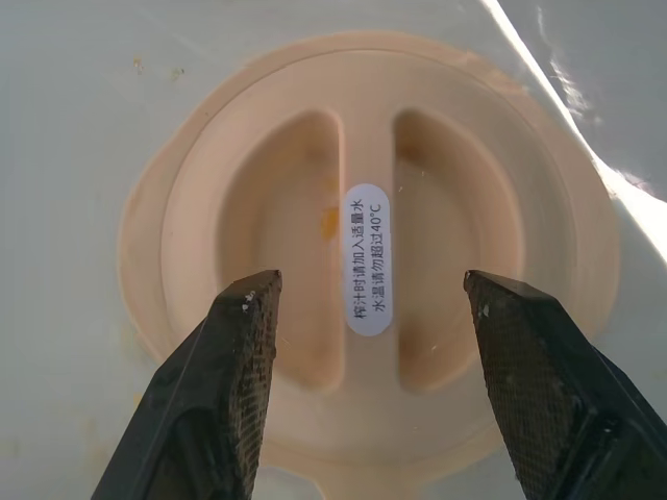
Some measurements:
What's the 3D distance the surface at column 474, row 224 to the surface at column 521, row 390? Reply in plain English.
approx 5.8cm
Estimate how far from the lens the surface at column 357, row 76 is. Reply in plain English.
11.8cm, roughly.
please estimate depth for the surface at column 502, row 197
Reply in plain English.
Depth: 11.5cm.
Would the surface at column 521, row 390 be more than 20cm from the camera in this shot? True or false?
false
